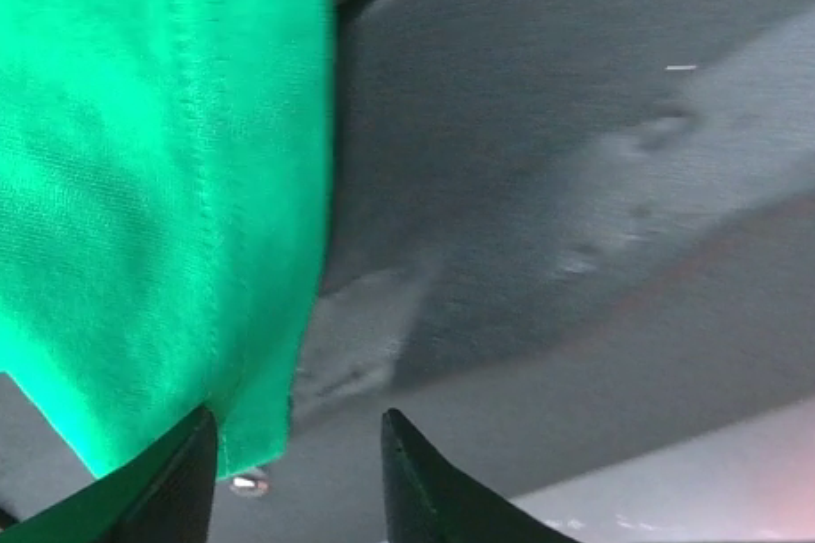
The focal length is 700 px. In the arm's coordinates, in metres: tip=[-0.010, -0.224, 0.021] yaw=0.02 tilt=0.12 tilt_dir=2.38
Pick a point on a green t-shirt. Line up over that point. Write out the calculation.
Green t-shirt: pixel (40, 121)
Going straight down, the gripper lands at: (298, 389)
Gap right in the picture ≈ -0.043 m
Gap up in the picture ≈ 0.063 m
Picture right, in the arm's axes = (cos(yaw), sin(yaw)) = (cos(0.02), sin(0.02)) = (1.000, 0.020)
Picture up, in the arm's axes = (-sin(yaw), cos(yaw)) = (-0.020, 1.000)
Move = gap right * picture right + gap up * picture up = -0.043 * (1.000, 0.020) + 0.063 * (-0.020, 1.000) = (-0.044, 0.062) m
Target = tip + move = (-0.010, -0.224) + (-0.044, 0.062) = (-0.054, -0.162) m
Length of the move = sqrt((-0.044)^2 + 0.062^2) = 0.076 m
Lined up to begin with (within 0.02 m)? 0.076 >= 0.02, so no
